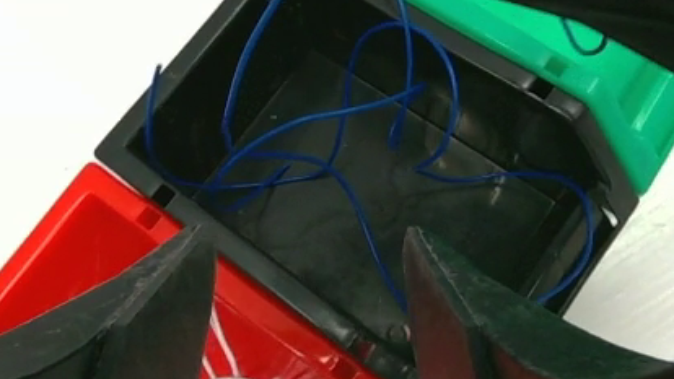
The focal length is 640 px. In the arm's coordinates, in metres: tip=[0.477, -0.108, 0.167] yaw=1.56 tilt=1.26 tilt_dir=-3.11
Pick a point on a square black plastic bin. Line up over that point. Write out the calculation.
Square black plastic bin: at (298, 239)
Going straight down, the gripper lands at: (361, 319)
Error right in the picture ≈ -0.029 m
Error up in the picture ≈ 0.038 m
Picture right, in the arm's axes = (cos(yaw), sin(yaw)) = (cos(1.56), sin(1.56)) = (0.011, 1.000)
Picture up, in the arm's axes = (-sin(yaw), cos(yaw)) = (-1.000, 0.011)
Move = error right × picture right + error up × picture up = -0.029 × (0.011, 1.000) + 0.038 × (-1.000, 0.011) = (-0.038, -0.029) m
Goal = tip + move = (0.477, -0.108) + (-0.038, -0.029) = (0.439, -0.137) m
Distance to move = √((-0.038)² + (-0.029)²) = 0.048 m
Lined up to begin with (within 0.02 m)? 0.048 ≥ 0.02, so no
